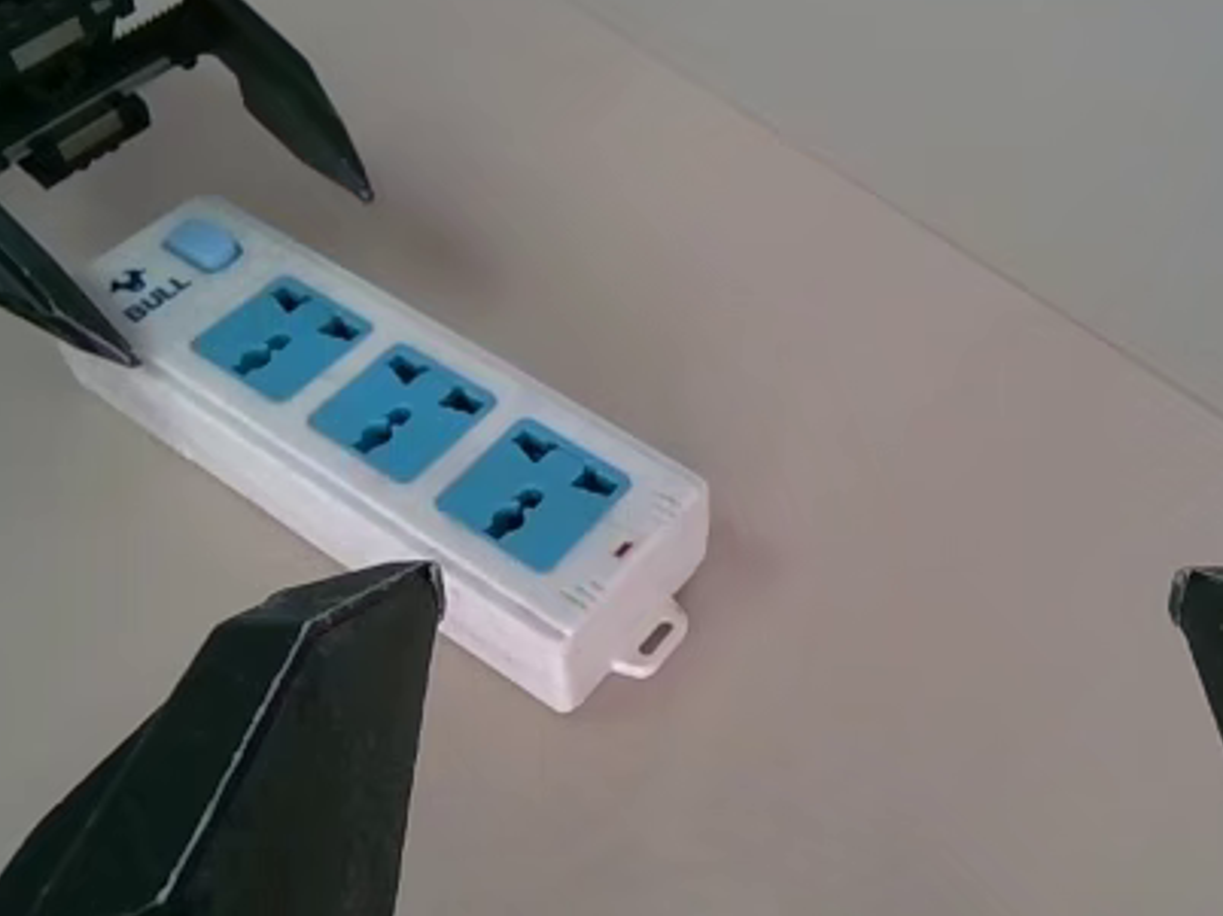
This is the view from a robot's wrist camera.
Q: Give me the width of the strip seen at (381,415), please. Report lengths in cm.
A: 6.3 cm
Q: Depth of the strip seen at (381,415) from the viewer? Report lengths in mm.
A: 286 mm
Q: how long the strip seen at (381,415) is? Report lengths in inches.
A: 7.0 in
